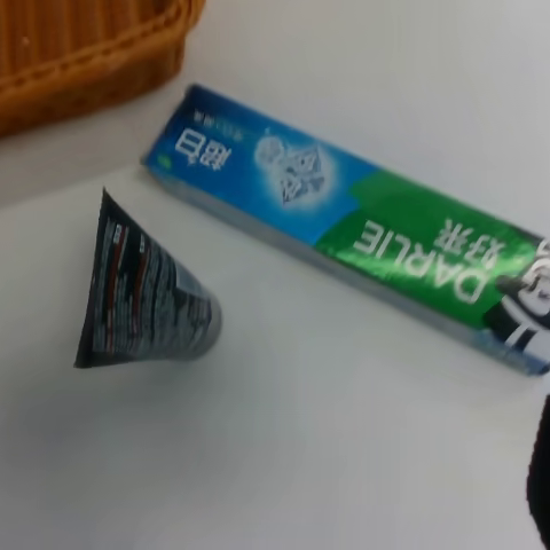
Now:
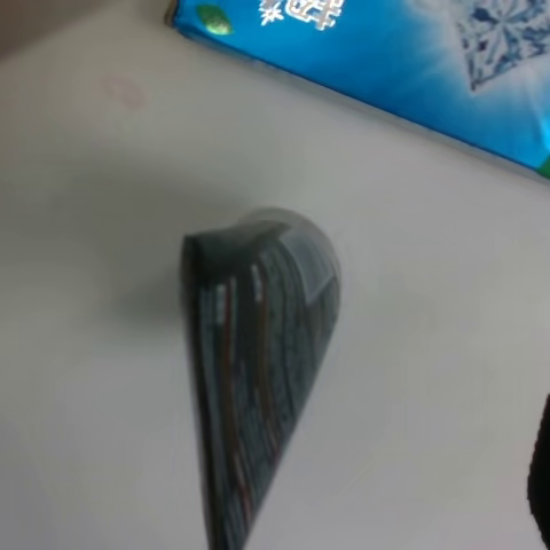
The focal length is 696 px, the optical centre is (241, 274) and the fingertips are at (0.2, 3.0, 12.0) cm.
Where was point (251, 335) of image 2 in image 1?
[134, 266]
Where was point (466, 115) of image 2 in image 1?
[280, 215]
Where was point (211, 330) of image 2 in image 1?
[110, 241]
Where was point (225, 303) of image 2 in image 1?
[120, 235]
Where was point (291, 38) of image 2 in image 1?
[201, 175]
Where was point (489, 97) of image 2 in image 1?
[292, 208]
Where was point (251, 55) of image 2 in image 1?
[179, 180]
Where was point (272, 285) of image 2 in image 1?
[152, 253]
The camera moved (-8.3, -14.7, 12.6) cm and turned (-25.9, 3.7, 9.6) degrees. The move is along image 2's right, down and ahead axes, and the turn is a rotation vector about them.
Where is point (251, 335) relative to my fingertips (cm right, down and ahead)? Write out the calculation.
In image 1: (134, 266)
Lens distortion: small
With the camera's turn undone = (134, 266) rotated by (25.9, -3.7, -9.6) degrees = (44, -49)
Parallax in y = -49 − 335 = -384 px
Pixels from centre = -49 − 274 = -323 px
Depth = (focal length × move down − pixels from centre × move ahead) / parallax = (696 × (-14.7) − (-323) × 12.6) / (-384) = (-10231.2 − (-4069.8)) / (-384) = -6161.4 / (-384) = 16.0 cm
Right of the camera = (x − centre x) × depth / focal length = (251 − 241) × 16.0 / 696 = 0.2 cm
Down from the camera = (y − centre y) × depth / focal length = (335 − 274) × 16.0 / 696 = 1.4 cm
Offset = (right, down, depth) − fingertips = (0.2, 1.4, 16.0) − (0.2, 3.0, 12.0) = (0.0, -1.6, 4.0) cm
Is that point where the fingertips would close? no
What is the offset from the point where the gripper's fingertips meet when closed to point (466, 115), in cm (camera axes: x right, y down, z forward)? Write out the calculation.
In image 1: (280, 215)
Lens distortion: small
With the camera's turn undone = (280, 215) rotated by (25.9, -3.7, -9.6) degrees = (195, -141)
Parallax in x = 195 − 466 = -271 px
Pixels from centre = 195 − 241 = -46 px
Depth = (focal length × move right − pixels from centre × move ahead) / parallax = (696 × (-8.3) − (-46) × 12.6) / (-271) = (-5776.8 − (-579.6)) / (-271) = -5197.2 / (-271) = 19.2 cm
Right of the camera = (x − centre x) × depth / focal length = (466 − 241) × 19.2 / 696 = 6.2 cm
Down from the camera = (y − centre y) × depth / focal length = (115 − 274) × 19.2 / 696 = -4.4 cm
Offset = (right, down, depth) − fingertips = (6.2, -4.4, 19.2) − (0.2, 3.0, 12.0) = (6.0, -7.4, 7.2) cm
Is that point where the fingertips would close? no
